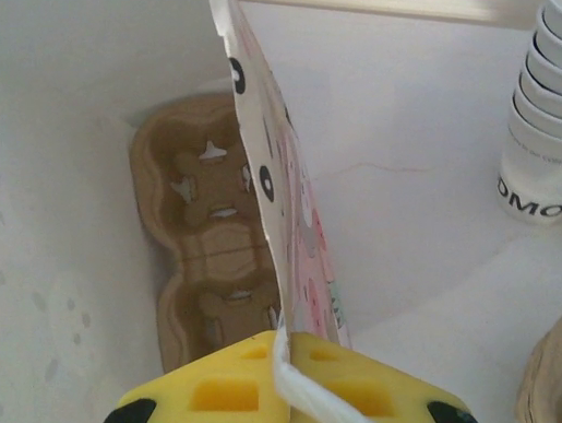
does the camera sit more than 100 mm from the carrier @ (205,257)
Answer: yes
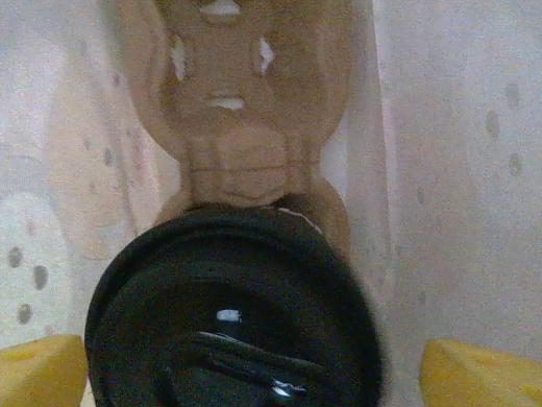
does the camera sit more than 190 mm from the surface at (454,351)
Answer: no
